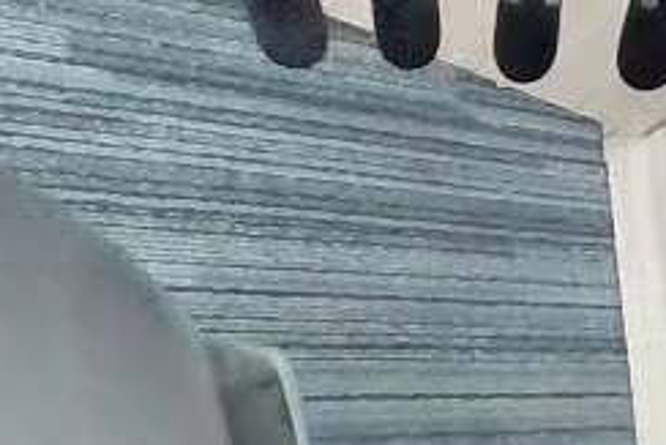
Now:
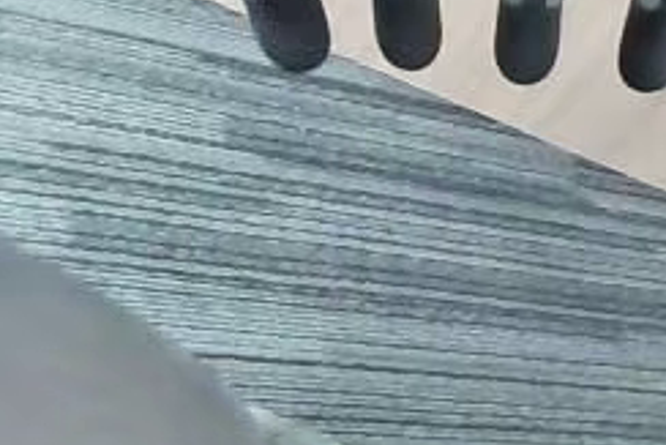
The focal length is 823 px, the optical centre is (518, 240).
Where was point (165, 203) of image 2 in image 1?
[3, 124]
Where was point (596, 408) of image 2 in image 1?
[486, 323]
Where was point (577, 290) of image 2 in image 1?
[463, 206]
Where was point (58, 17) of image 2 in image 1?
out of view
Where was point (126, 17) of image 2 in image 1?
out of view
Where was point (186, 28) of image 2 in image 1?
out of view
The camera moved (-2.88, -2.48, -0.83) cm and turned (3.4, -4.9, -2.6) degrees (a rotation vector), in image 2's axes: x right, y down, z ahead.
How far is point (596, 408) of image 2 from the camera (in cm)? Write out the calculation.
Match in image 1: (486, 323)
Lens distortion: small
Without the rotation = (486, 323) rotated by (-3.4, 4.9, 2.6) degrees = (552, 373)
Disparity in x = 552 - 596 = -44 px
Pixels from centre = 552 - 518 = 34 px
Depth = (focal length · move right - pixels from centre · move ahead) / disparity = (823 · (-2.88) - 34 · (-0.83)) / (-44) = (-2370.24 - (-28.22)) / (-44) = -2342.02 / (-44) = 53.2 cm
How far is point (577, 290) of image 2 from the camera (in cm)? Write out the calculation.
Match in image 1: (463, 206)
Lens distortion: small
Without the rotation = (463, 206) rotated by (-3.4, 4.9, 2.6) degrees = (534, 254)
Disparity in x = 534 - 577 = -43 px
Pixels from centre = 534 - 518 = 16 px
Depth = (focal length · move right - pixels from centre · move ahead) / disparity = (823 · (-2.88) - 16 · (-0.83)) / (-43) = (-2370.24 - (-13.28)) / (-43) = -2356.96 / (-43) = 54.8 cm
